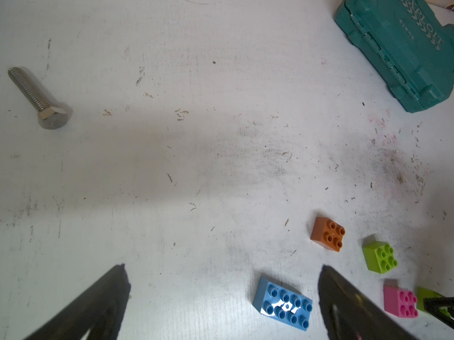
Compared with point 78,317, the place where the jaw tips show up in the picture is higher.
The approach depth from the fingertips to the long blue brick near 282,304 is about 7 centimeters.
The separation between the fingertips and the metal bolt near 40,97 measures 24 centimeters.
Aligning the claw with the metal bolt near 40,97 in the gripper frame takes 18 centimeters to the left and 6 centimeters up.
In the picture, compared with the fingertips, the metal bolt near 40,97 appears higher.
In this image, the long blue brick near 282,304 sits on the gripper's right.
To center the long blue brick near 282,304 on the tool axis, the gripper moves 7 centimeters to the right and 15 centimeters down.
